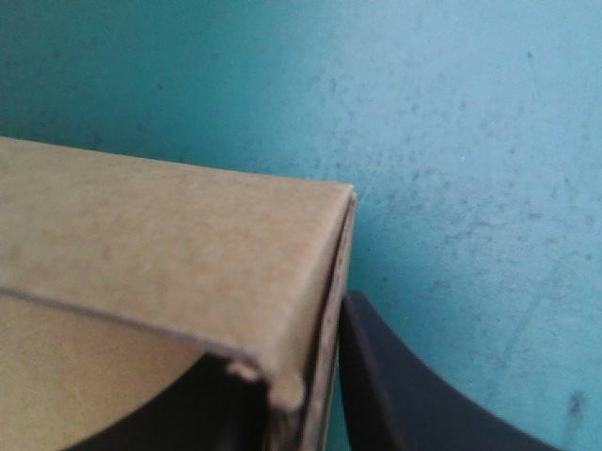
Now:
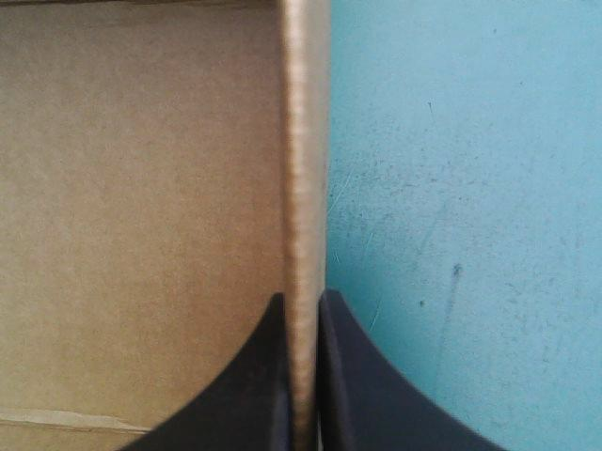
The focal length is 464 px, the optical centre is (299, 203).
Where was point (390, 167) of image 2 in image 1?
[446, 186]
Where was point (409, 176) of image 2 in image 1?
[484, 205]
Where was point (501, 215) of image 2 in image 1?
out of view
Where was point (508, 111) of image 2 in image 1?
out of view
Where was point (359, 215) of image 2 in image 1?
[383, 281]
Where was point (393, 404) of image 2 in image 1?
on the gripper
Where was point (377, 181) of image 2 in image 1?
[419, 214]
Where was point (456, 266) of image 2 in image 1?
[576, 396]
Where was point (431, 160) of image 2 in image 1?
[530, 173]
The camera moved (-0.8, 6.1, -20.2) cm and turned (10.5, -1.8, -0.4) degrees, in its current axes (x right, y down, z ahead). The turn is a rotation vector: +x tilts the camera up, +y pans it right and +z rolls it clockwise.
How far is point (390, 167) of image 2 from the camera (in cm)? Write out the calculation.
In image 1: (446, 186)
Lens distortion: small
With the camera's turn undone = (446, 186) rotated by (-10.5, 1.8, 0.4) degrees = (464, 273)
Parallax in y = 273 - 167 = 106 px
Pixels from centre = 273 - 203 = 70 px
Depth = (focal length · move down - pixels from centre · move ahead) / parallax = (464 · 6.1 - 70 · (-20.2)) / 106 = (2830.4 - (-1414)) / 106 = 4244.4 / 106 = 40.0 cm
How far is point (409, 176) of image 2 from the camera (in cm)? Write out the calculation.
In image 1: (484, 205)
Lens distortion: small
With the camera's turn undone = (484, 205) rotated by (-10.5, 1.8, 0.4) degrees = (504, 293)
Parallax in y = 293 - 176 = 117 px
Pixels from centre = 293 - 203 = 90 px
Depth = (focal length · move down - pixels from centre · move ahead) / parallax = (464 · 6.1 - 90 · (-20.2)) / 117 = (2830.4 - (-1818)) / 117 = 4648.4 / 117 = 39.7 cm
